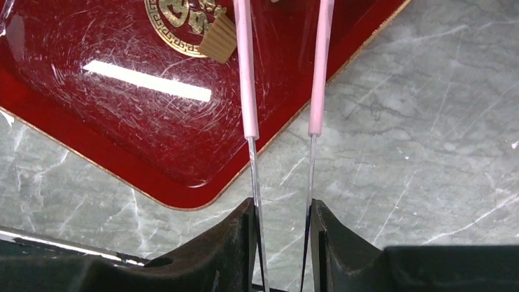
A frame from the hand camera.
How far to the left or right of where the gripper is pointing is the red tray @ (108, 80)? Use a full sentence.
Taken left-right from the claw, the red tray is located 0.113 m to the left.

how much further does the gripper need to advance to be level with the red tray
Use a full sentence.
The forward offset of the red tray from the gripper's fingertips along the gripper's axis is 0.081 m.

